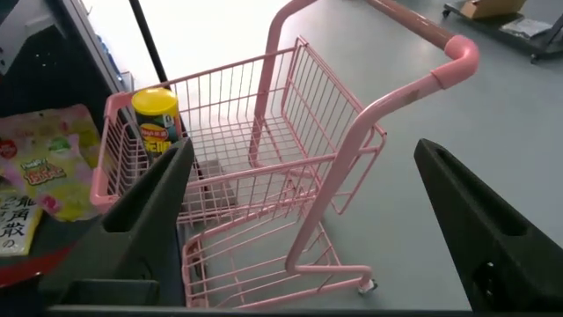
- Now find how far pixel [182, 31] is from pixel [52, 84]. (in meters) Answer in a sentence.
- The distance separating pixel [52, 84] and pixel [182, 31] is roughly 2.223 m.
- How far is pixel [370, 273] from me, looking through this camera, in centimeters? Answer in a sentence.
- Seen from the camera, pixel [370, 273] lies at a depth of 91.5 cm.
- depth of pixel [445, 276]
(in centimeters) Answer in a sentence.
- Looking through the camera, pixel [445, 276] is about 108.3 cm away.
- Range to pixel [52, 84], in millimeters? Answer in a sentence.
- From the viewpoint of this photo, pixel [52, 84] is 641 mm away.
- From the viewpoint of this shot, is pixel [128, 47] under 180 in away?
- yes
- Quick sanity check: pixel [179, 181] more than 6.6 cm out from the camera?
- yes
